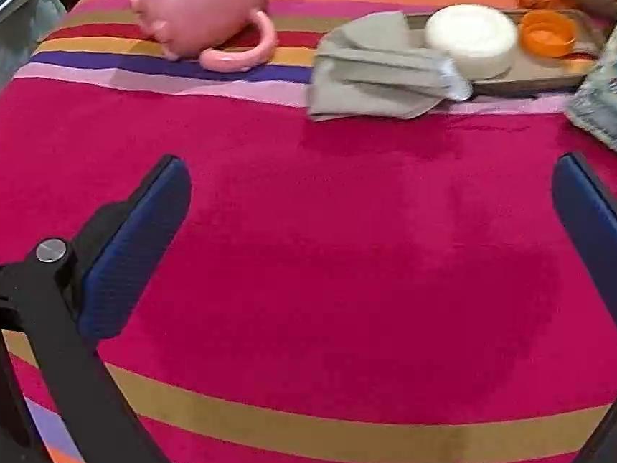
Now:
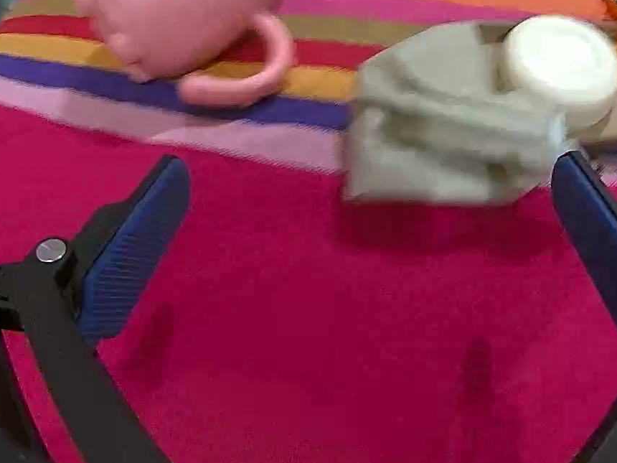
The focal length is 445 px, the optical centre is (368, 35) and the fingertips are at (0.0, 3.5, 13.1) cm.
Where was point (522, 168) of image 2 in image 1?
[426, 92]
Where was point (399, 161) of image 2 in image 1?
[343, 90]
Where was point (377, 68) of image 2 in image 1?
[331, 38]
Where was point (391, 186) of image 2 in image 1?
[338, 105]
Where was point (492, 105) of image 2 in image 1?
[403, 51]
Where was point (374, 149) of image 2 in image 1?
[327, 84]
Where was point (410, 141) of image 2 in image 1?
[351, 78]
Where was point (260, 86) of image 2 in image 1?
[254, 56]
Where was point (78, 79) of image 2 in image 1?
[122, 62]
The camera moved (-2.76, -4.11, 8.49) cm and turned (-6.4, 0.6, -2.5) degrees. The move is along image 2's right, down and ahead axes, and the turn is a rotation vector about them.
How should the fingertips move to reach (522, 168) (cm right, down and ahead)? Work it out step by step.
Match in image 1: (426, 92)
Lens distortion: too large to triangulate
Estimated depth ≈ 14.2 cm
Right of the camera ≈ 5.3 cm
Down from the camera ≈ 4.6 cm
From the fingertips = (right, down, depth) − fingertips = (5.3, 4.6, 14.2) − (0.0, 3.5, 13.1) = (5.3, 1.1, 1.1) cm
Between the fingers? no
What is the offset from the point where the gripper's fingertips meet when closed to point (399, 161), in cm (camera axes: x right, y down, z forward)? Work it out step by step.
Match in image 1: (343, 90)
Lens distortion: small
With the camera's turn undone = (343, 90) rotated by (6.4, -0.6, 2.5) degrees = (337, 39)
Shift in y = 39 − 161 = -122 px
Pixels from centre = 39 − 35 = 4 px
Depth = (focal length × move down − pixels from centre × move ahead) / shift = (445 × (-4.11) − 4 × 8.49) / (-122) = (-1828.95 − 33.96) / (-122) = -1862.91 / (-122) = 15.3 cm
Right of the camera ≈ 1.1 cm
Down from the camera ≈ 4.5 cm
From the fingertips = (right, down, depth) − fingertips = (1.1, 4.5, 15.3) − (0.0, 3.5, 13.1) = (1.1, 1.0, 2.2) cm
Between the fingers? no
